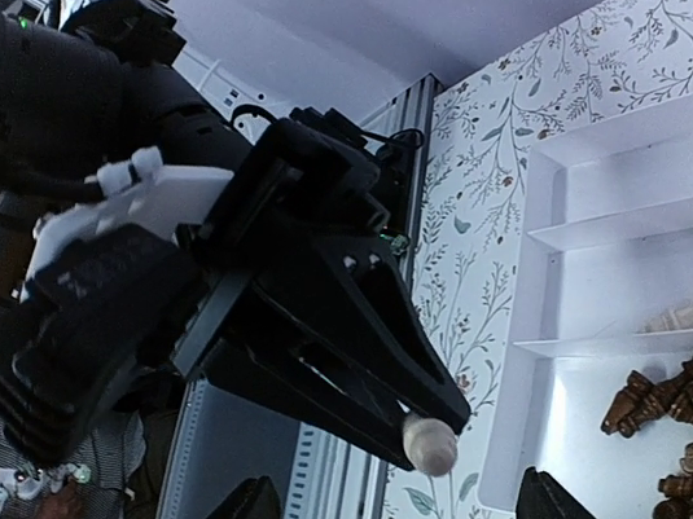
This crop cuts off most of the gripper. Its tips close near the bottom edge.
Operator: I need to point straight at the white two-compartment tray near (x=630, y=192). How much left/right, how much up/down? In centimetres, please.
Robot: 17.1cm right, then 2.0cm up
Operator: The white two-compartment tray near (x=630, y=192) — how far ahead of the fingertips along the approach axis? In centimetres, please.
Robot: About 21.5cm
